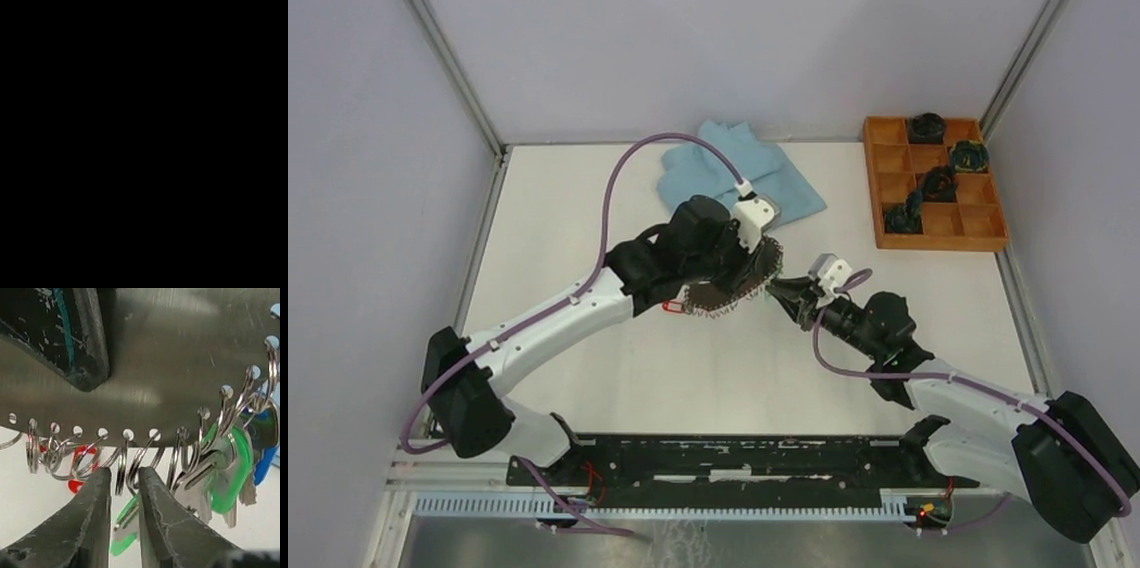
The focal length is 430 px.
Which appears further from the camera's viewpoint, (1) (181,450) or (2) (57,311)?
(1) (181,450)

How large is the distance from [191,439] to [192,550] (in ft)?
0.206

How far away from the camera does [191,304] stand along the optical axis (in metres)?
0.127

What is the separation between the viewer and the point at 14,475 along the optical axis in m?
0.354

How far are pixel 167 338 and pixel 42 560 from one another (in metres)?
0.083

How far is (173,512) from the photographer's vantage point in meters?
0.100

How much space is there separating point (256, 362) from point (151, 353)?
3.2 centimetres

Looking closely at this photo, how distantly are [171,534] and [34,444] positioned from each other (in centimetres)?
8.6

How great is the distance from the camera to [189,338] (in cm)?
13.0

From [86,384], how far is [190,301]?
4.2cm

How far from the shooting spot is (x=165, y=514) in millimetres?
98

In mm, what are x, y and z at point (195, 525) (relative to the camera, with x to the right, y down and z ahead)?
(12, 21, 92)

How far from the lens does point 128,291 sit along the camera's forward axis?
131mm

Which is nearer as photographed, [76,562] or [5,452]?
[76,562]

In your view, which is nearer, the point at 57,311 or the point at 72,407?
the point at 57,311

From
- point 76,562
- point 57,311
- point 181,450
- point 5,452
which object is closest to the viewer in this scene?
point 76,562

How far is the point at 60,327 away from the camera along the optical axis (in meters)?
0.124

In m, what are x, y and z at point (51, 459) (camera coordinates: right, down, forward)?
(-0.033, 0.012, 0.159)

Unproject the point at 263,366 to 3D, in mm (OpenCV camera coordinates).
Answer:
(36, -18, 125)

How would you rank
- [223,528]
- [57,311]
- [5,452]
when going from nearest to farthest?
[57,311] < [223,528] < [5,452]

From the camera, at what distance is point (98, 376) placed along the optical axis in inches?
5.34

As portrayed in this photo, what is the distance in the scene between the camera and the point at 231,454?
139mm
